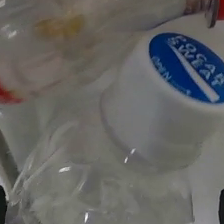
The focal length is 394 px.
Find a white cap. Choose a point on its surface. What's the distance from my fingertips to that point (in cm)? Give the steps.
Where the fingertips would meet: pixel (110, 194), depth: about 14.9 cm
White cap: pixel (172, 98), depth: about 9.3 cm
Forward = object depth - fingertip depth = 9.3 - 14.9 = -5.6 cm
Right of the fingertips: about 1.7 cm
Down from the fingertips: about -3.0 cm
Total distance = sqrt(forward^2 + right^2 + down^2) = sqrt((-5.6)^2 + 1.7^2 + (-3.0)^2) = 6.6 cm
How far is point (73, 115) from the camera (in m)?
0.162
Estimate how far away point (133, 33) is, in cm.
9.9
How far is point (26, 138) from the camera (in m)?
0.182
